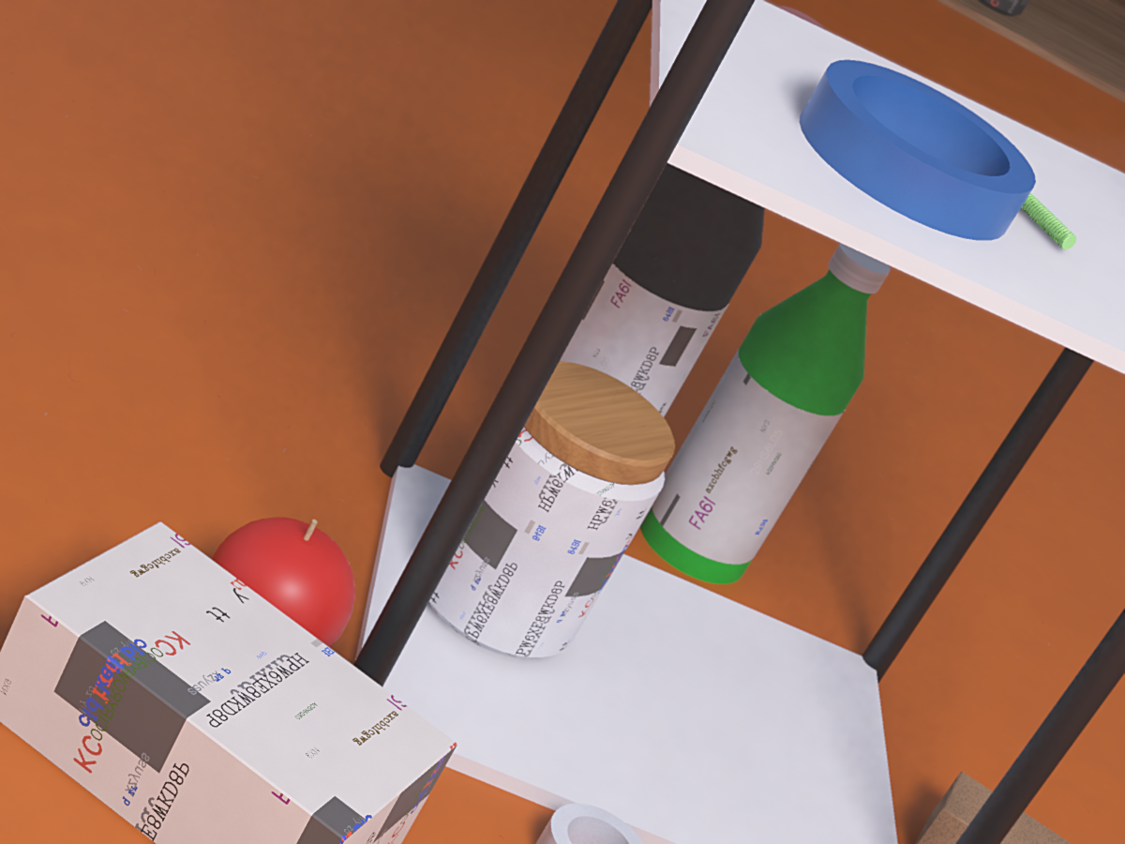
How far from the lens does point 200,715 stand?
950 mm

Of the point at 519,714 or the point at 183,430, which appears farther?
the point at 183,430

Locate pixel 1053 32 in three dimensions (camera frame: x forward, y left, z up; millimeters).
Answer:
(2615, -529, 420)

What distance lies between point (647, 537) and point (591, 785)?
24.9 centimetres

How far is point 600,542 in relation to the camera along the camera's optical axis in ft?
3.740

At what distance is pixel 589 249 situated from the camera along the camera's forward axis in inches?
37.83

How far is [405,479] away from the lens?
1266 mm

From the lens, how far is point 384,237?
4.939 ft

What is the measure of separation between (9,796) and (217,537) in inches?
9.15

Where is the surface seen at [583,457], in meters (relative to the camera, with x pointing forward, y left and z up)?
(1.115, -0.010, -0.016)

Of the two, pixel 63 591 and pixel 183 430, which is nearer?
pixel 63 591

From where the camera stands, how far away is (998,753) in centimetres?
132.8

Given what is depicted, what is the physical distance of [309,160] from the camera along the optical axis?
1547 millimetres

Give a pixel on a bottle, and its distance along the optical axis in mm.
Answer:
[765, 423], 1287 mm

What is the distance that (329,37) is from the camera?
1725 millimetres

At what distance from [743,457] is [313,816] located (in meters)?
0.434

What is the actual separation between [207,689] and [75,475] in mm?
222

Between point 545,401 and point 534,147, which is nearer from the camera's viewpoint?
point 545,401
